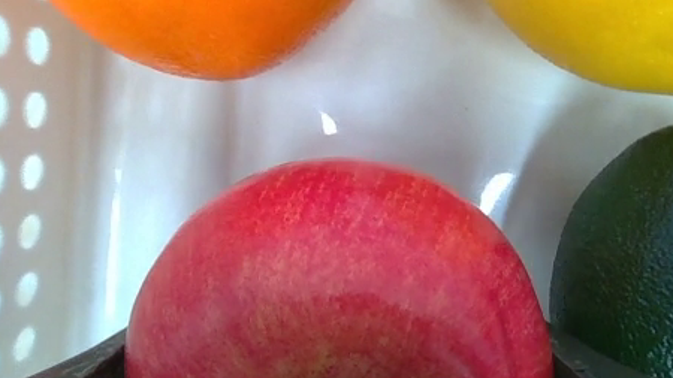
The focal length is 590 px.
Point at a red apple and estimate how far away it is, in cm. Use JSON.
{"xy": [341, 360], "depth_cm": 8.6}
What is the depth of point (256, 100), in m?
0.16
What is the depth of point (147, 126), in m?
0.16
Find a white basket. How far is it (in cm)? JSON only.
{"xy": [50, 159], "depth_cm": 14.9}
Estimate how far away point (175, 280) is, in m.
0.09
